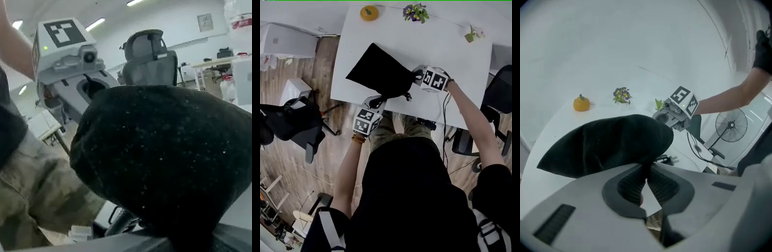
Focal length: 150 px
[INFO] the cloth located at (170, 158) observed depth: 0.1m.
[INFO] estimated depth of the point at (185, 27): 4.8m.
[INFO] the point at (141, 26) depth estimate: 5.0m.
